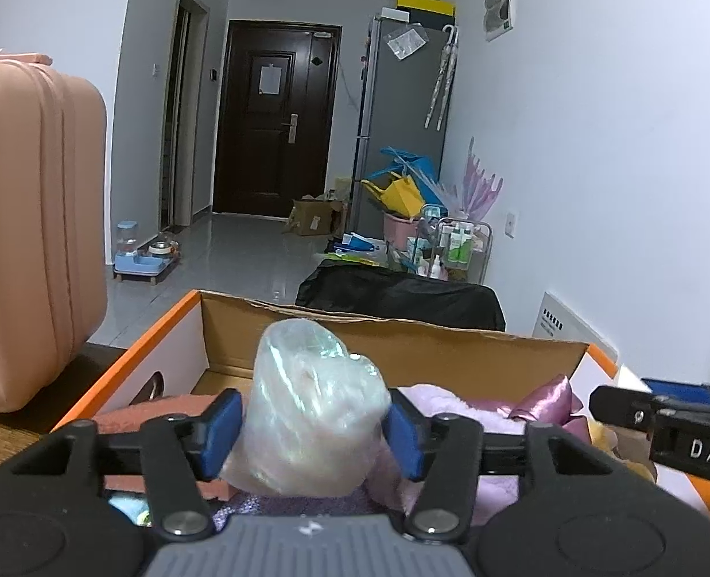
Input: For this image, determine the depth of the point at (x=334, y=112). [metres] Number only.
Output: 4.190
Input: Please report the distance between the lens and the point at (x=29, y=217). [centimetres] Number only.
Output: 19.4
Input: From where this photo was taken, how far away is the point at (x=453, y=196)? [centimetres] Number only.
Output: 236.4
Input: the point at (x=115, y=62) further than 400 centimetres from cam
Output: Nope.
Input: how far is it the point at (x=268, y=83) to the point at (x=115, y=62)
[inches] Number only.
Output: 91.3
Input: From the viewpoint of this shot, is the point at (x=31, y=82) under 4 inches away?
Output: Nope.
